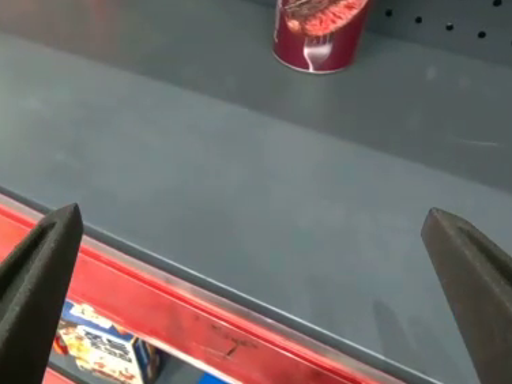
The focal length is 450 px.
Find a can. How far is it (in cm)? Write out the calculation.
Location: (322, 14)
Edge pixels: (275, 31), (362, 31)
Size in the image = 362 - 275 = 87 px
Physical size ≈ 6.8 cm
Distance from the camera = focal length · physical size / size in the image = 450 · 6.8 / 87 = 35.2 cm
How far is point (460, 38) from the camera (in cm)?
38.7
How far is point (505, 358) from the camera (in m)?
0.089
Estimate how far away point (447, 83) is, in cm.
36.5
